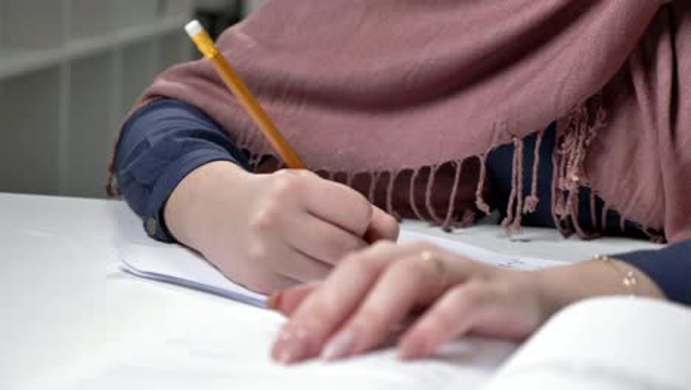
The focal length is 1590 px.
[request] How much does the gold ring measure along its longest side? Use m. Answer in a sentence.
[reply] I'd say 0.020m.
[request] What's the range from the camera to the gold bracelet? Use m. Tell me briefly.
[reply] Depth: 0.907m.
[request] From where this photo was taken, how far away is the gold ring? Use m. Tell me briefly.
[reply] Close to 0.785m.
